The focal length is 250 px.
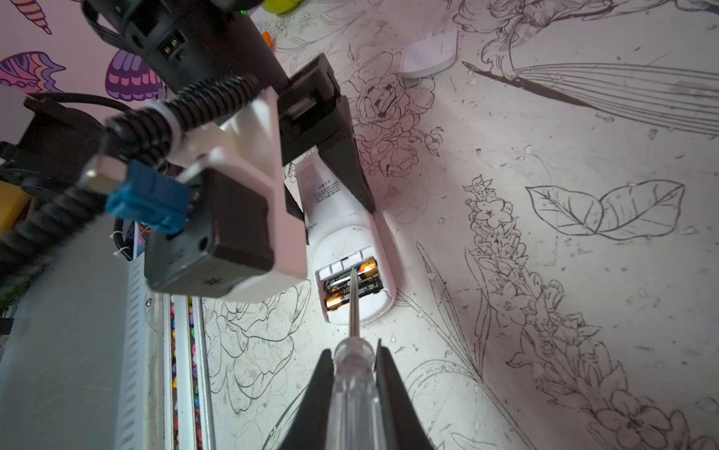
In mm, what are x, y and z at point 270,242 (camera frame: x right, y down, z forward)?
(-28, 7, 85)

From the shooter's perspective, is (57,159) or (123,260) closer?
(57,159)

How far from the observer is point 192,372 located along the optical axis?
0.245 meters

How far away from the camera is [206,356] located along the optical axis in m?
0.242

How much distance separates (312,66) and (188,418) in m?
0.294

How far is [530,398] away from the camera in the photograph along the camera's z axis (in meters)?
0.130

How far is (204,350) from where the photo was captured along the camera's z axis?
24.7 centimetres

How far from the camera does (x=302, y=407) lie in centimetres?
6.2

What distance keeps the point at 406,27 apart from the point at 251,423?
1.187 ft

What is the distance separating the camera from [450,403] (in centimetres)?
14.5

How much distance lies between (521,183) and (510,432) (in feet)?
0.430

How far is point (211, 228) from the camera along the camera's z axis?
0.234 feet

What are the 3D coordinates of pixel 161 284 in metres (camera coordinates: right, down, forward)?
(-0.059, 0.019, 0.077)

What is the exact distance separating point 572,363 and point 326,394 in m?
0.135

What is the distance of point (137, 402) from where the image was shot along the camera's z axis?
10.28 inches

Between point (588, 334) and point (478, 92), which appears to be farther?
point (478, 92)

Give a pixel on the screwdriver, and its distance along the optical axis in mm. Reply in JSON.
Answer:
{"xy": [352, 393], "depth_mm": 71}

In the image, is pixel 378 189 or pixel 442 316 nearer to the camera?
pixel 442 316
